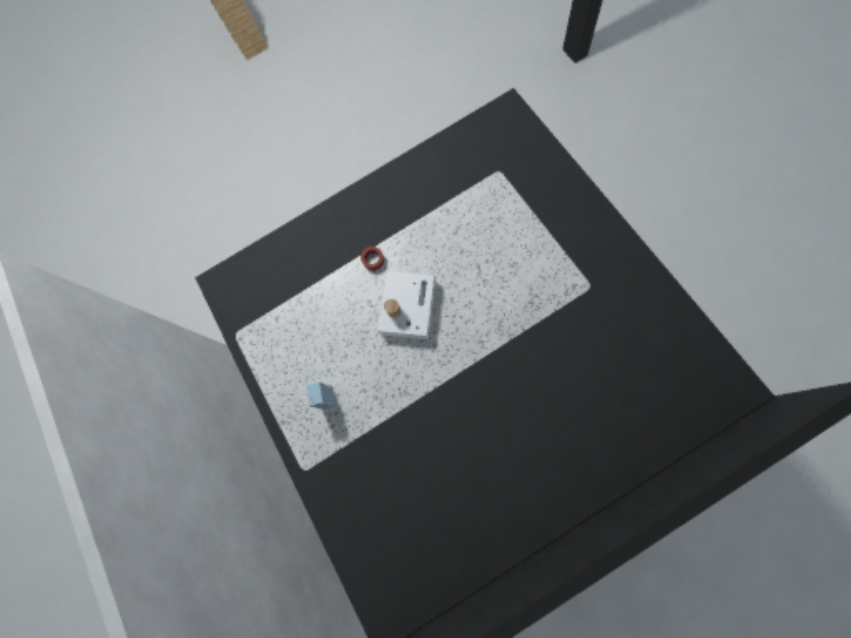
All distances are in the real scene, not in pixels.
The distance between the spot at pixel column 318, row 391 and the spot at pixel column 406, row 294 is 25.2 cm.
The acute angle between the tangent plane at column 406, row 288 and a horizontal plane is 0 deg.
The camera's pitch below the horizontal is 73 deg.
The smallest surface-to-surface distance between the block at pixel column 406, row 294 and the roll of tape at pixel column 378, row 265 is 2.9 cm.
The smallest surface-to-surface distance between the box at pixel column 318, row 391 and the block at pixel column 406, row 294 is 14.3 cm.
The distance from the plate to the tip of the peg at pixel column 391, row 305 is 3.8 cm.
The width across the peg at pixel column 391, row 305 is 2.9 cm.
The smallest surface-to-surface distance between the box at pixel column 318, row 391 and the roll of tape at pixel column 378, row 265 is 25.5 cm.
